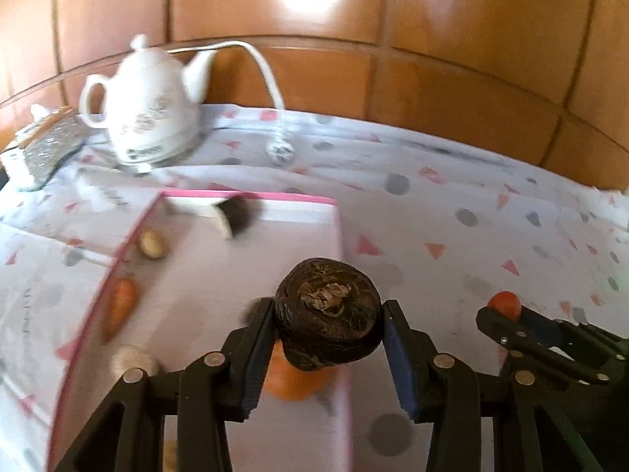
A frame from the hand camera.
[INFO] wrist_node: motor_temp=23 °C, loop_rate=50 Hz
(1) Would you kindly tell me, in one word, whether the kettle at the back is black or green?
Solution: White.
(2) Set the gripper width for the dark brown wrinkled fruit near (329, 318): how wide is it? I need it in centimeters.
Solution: 4.3 centimeters
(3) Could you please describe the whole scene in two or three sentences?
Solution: A black gripper holds a dark brown, wrinkled, round object above a pale tray with a pink rim, which holds an orange round item, a carrot-like item and a few other pieces. Another black gripper is at the right with a small reddish-orange item near it. A white kettle with a cable and a silvery box stand at the back of the covered table, in front of a brown panelled surface.
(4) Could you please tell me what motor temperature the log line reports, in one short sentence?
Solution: The log line reports a motor temperature of 23 °C.
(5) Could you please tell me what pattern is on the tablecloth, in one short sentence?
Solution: The tablecloth is printed with scattered reddish triangles and grey dots.
